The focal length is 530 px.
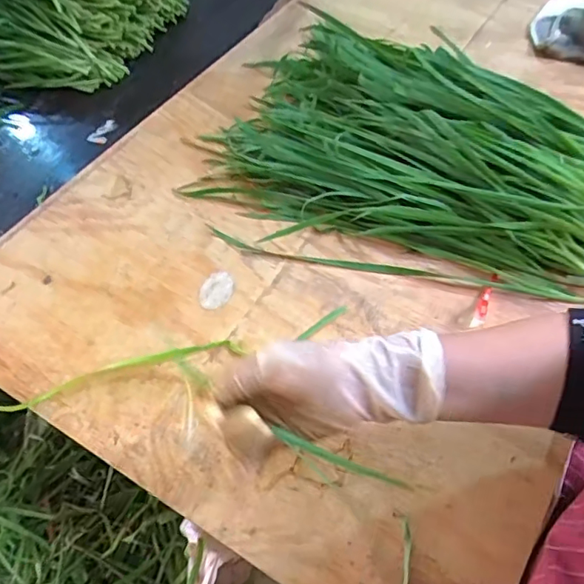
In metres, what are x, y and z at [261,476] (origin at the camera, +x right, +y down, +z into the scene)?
(-0.024, 0.148, 0.421)

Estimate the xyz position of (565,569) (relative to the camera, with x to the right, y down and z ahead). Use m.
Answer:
(0.136, 0.138, 0.249)

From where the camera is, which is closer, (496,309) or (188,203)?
(496,309)

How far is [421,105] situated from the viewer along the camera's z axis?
59.1cm

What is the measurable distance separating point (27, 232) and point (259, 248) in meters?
0.266

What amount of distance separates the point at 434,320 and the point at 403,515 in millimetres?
187

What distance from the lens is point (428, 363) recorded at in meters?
0.341

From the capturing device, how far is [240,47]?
31.82 inches

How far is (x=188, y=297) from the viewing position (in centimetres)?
54.0

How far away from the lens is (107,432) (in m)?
0.462

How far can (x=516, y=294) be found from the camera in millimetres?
504

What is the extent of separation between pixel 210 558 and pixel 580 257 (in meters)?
0.438

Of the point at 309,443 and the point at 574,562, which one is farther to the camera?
the point at 309,443

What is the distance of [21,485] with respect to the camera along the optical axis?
2.196 feet

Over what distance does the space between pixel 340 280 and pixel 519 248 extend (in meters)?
0.180

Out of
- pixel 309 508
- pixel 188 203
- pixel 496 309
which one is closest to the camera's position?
pixel 309 508

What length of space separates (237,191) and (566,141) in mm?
360

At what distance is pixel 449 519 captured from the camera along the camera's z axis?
1.270 feet

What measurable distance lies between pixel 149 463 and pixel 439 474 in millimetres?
237

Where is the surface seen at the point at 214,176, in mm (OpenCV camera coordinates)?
(-91, -136, 643)

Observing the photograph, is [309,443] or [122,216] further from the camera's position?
[122,216]

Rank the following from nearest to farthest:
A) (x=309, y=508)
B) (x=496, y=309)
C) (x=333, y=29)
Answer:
(x=309, y=508), (x=496, y=309), (x=333, y=29)

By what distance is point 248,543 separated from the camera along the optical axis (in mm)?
394
